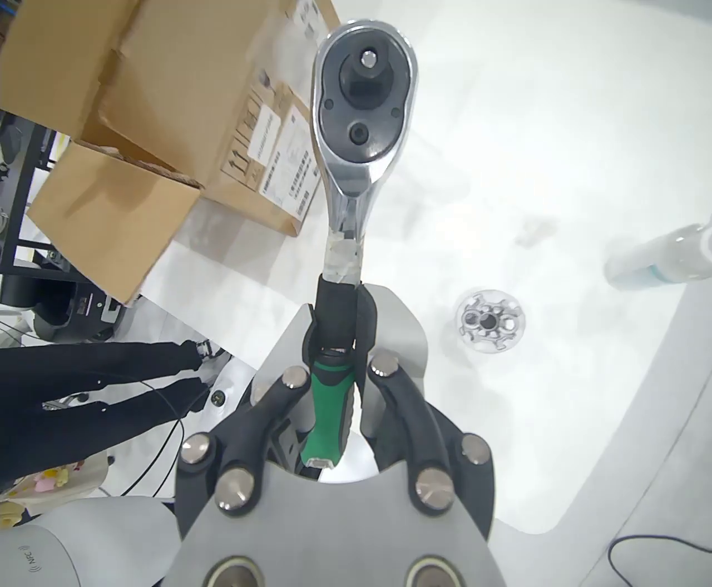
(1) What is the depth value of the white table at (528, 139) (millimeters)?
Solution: It's about 283 mm away.
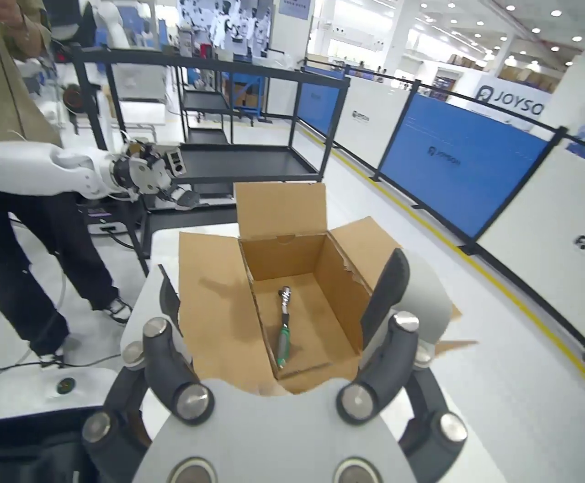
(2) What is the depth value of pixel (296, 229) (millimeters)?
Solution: It's about 541 mm away.
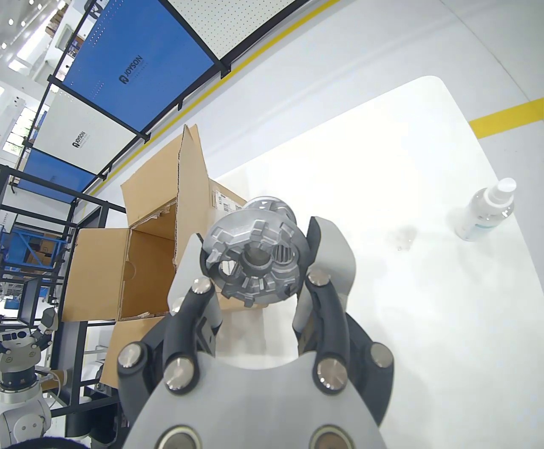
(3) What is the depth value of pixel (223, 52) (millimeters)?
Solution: It's about 1944 mm away.
